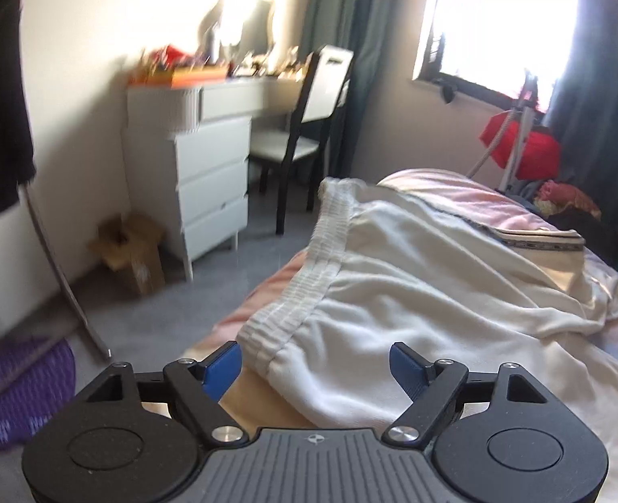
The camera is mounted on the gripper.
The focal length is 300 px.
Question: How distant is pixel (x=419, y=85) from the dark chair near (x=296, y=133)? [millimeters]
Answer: about 898 mm

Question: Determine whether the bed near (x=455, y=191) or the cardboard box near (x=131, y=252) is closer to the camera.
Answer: the bed

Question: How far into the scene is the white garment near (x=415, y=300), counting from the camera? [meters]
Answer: about 0.291 m

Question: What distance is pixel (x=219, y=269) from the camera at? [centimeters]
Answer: about 128.4 cm

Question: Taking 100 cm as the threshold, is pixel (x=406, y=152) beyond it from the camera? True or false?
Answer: true

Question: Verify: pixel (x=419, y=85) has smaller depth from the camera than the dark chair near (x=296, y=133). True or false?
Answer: false

